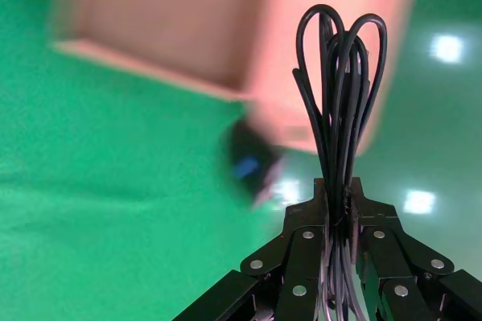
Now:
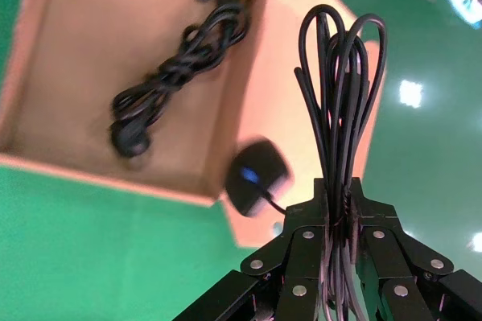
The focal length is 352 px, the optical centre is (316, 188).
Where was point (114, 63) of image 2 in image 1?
out of view
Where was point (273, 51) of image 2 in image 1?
out of view
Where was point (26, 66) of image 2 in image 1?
out of view
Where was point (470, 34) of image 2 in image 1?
out of view
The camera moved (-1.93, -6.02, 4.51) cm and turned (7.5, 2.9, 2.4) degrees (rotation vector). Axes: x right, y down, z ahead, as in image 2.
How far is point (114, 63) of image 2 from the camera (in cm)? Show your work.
In image 1: out of view, so can't triangulate
Estimated depth ~ 34.1 cm
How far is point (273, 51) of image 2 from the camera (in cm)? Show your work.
In image 1: out of view, so can't triangulate
Estimated depth ~ 38.6 cm
